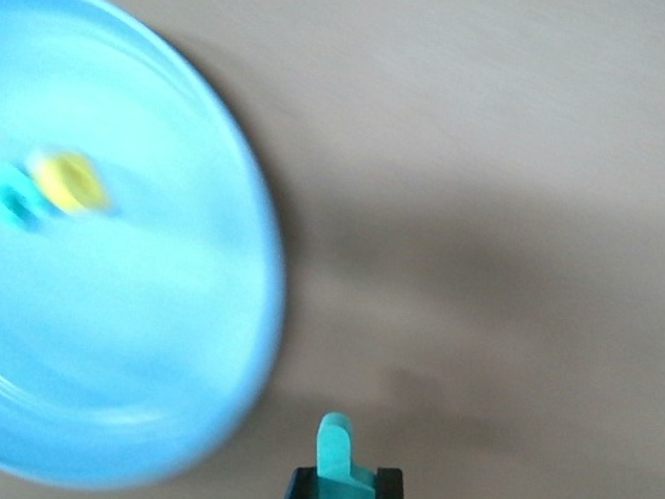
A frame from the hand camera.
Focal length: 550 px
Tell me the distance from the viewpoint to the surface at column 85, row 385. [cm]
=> 25.5 centimeters
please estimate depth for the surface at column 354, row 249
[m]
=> 0.216 meters
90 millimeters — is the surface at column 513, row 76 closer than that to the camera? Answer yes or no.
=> no
